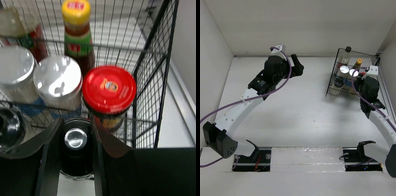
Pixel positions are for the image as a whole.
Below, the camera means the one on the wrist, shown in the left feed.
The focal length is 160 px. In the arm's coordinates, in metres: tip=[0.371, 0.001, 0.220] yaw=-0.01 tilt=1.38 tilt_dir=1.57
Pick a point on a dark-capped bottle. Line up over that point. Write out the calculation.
Dark-capped bottle: at (75, 140)
Going straight down, the gripper lands at: (77, 119)
Error right in the picture ≈ 0.001 m
Error up in the picture ≈ -0.025 m
Picture right, in the arm's axes = (cos(yaw), sin(yaw)) = (cos(-0.01), sin(-0.01)) = (1.000, -0.010)
Picture up, in the arm's axes = (-sin(yaw), cos(yaw)) = (0.010, 1.000)
Move = error right × picture right + error up × picture up = 0.001 × (1.000, -0.010) + (-0.025) × (0.010, 1.000) = (0.001, -0.025) m
Goal = tip + move = (0.371, 0.001) + (0.001, -0.025) = (0.372, -0.024) m
Length of the move = √(0.001² + (-0.025)²) = 0.025 m
Lined up already (within 0.02 m)? 0.025 ≥ 0.02, so no
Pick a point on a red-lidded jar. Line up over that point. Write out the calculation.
Red-lidded jar: at (109, 89)
Going straight down, the gripper lands at: (77, 119)
Error right in the picture ≈ 0.035 m
Error up in the picture ≈ 0.045 m
Picture right, in the arm's axes = (cos(yaw), sin(yaw)) = (cos(-0.01), sin(-0.01)) = (1.000, -0.010)
Picture up, in the arm's axes = (-sin(yaw), cos(yaw)) = (0.010, 1.000)
Move = error right × picture right + error up × picture up = 0.035 × (1.000, -0.010) + 0.045 × (0.010, 1.000) = (0.035, 0.045) m
Goal = tip + move = (0.371, 0.001) + (0.035, 0.045) = (0.406, 0.046) m
Length of the move = √(0.035² + 0.045²) = 0.057 m
Lined up already (within 0.02 m)? 0.057 ≥ 0.02, so no
